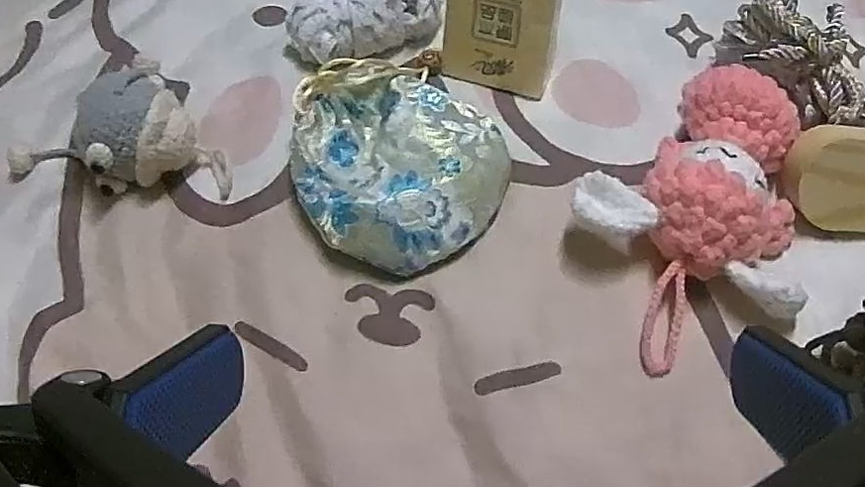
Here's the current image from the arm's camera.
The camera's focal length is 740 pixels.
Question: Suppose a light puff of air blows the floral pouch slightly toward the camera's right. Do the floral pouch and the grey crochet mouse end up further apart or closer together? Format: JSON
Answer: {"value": "further apart"}

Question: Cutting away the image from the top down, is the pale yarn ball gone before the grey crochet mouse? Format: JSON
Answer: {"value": "yes"}

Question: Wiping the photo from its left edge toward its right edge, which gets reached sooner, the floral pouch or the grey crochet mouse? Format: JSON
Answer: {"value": "the grey crochet mouse"}

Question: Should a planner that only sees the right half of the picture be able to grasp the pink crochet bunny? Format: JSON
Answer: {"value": "yes"}

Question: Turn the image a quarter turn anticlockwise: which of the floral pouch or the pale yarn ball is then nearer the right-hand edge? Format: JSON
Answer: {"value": "the floral pouch"}

